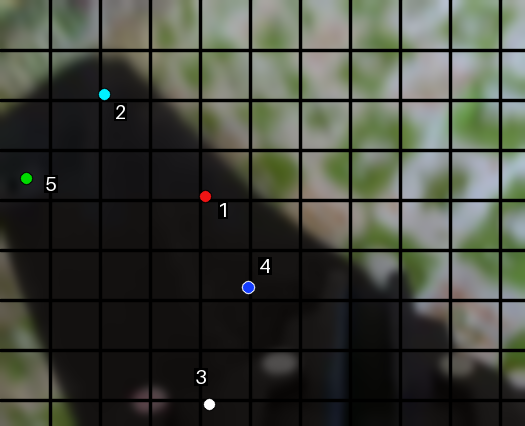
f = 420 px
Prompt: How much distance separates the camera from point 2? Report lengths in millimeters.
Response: 261

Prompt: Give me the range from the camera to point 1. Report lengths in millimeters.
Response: 196

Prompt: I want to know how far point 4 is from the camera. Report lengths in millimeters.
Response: 165

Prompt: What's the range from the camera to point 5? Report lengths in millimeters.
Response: 239

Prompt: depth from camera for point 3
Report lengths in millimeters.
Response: 78

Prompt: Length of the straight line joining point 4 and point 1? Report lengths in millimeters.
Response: 52

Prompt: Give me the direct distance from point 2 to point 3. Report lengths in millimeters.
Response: 235

